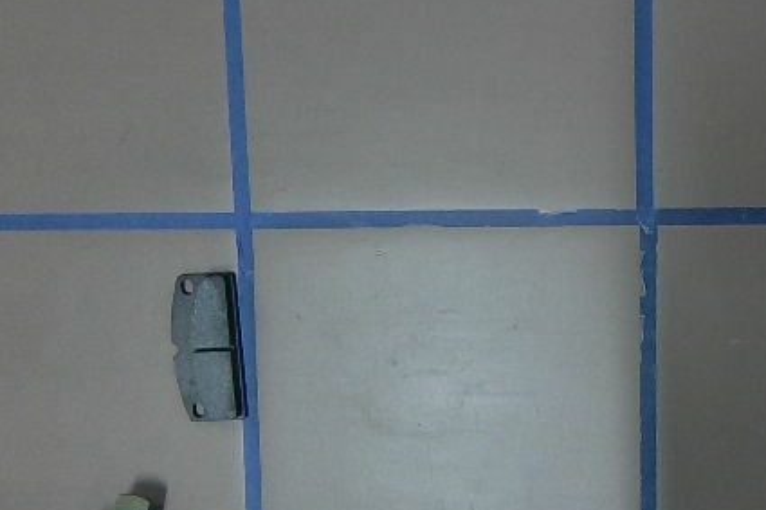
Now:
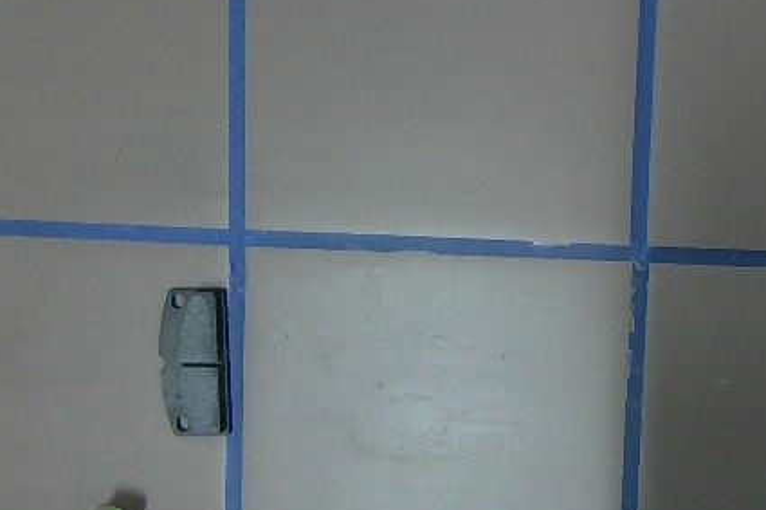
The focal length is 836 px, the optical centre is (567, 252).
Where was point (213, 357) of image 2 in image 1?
[225, 342]
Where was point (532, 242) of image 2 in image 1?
[538, 210]
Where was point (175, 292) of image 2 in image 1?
[184, 279]
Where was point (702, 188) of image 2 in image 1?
[706, 147]
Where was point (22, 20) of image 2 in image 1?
[17, 14]
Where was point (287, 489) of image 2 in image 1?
[306, 470]
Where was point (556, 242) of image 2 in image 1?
[562, 209]
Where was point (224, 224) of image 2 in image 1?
[229, 208]
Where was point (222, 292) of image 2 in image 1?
[231, 276]
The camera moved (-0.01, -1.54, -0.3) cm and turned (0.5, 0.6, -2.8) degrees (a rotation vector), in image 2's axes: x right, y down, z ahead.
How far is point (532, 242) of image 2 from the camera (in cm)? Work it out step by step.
Match in image 1: (538, 210)
Lens distortion: small
Without the rotation = (538, 210) rotated by (-0.5, -0.6, 2.8) degrees = (531, 216)
Shift in y = 216 − 242 = -26 px
Pixels from centre = 216 − 252 = -36 px
Depth = (focal length × move down − pixels from centre × move ahead) / shift = (836 × (-1.54) − (-36) × (-0.3)) / (-26) = (-1287.44 − 10.8) / (-26) = -1298.24 / (-26) = 49.9 cm
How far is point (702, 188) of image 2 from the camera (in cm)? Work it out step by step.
Match in image 1: (706, 147)
Lens distortion: small
Without the rotation = (706, 147) rotated by (-0.5, -0.6, 2.8) degrees = (702, 161)
Shift in y = 161 − 188 = -27 px
Pixels from centre = 161 − 252 = -91 px
Depth = (focal length × move down − pixels from centre × move ahead) / shift = (836 × (-1.54) − (-91) × (-0.3)) / (-27) = (-1287.44 − 27.3) / (-27) = -1314.74 / (-27) = 48.7 cm
